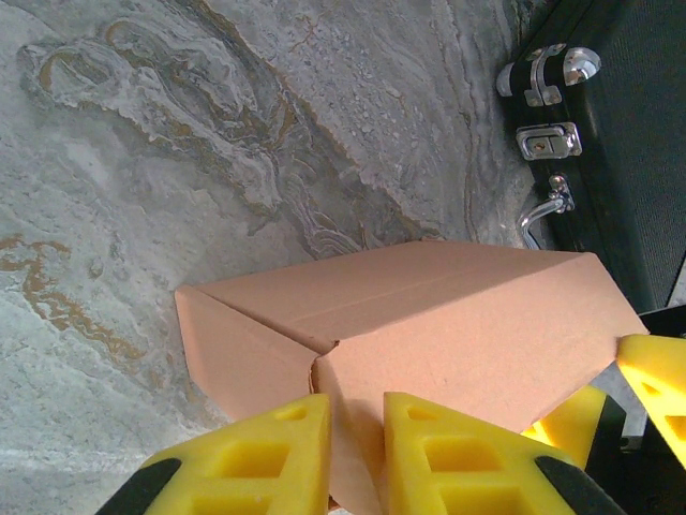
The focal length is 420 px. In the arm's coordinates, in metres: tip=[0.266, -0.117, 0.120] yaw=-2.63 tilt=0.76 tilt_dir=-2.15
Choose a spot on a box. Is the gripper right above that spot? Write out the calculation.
Box: pixel (429, 311)
Where the gripper would land: (346, 411)
Offset right in the image: about 0.037 m
Offset up in the image: about 0.016 m
Image right, in the arm's axes = (cos(yaw), sin(yaw)) = (cos(-2.63), sin(-2.63)) = (-0.872, -0.490)
Image up, in the arm's axes = (-sin(yaw), cos(yaw)) = (0.490, -0.872)
Move = offset right * image right + offset up * image up = 0.037 * (-0.872, -0.490) + 0.016 * (0.490, -0.872) = (-0.024, -0.032) m
New position = tip + move = (0.266, -0.117) + (-0.024, -0.032) = (0.242, -0.149) m
Distance to move = sqrt((-0.024)^2 + (-0.032)^2) = 0.040 m
Lined up (within 0.02 m)? 0.040 >= 0.02, so no
